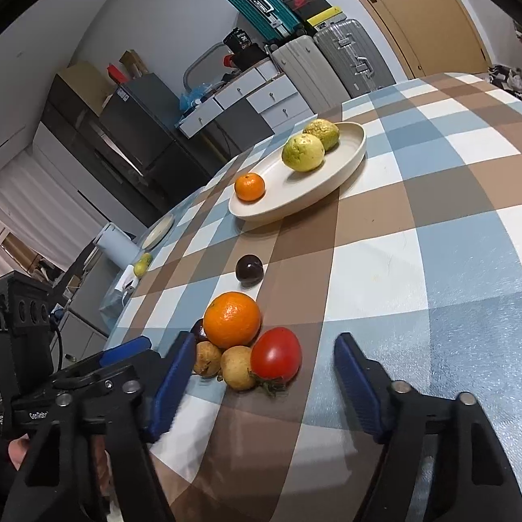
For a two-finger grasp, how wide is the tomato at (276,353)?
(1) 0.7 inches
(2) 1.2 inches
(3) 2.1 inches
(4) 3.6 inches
2

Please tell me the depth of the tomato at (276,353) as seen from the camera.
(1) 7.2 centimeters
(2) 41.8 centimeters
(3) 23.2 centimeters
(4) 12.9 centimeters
4

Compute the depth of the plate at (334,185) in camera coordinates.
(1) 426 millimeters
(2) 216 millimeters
2

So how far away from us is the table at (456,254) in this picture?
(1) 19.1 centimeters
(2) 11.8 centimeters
2

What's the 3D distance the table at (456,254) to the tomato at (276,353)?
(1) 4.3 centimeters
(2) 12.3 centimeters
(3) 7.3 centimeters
2

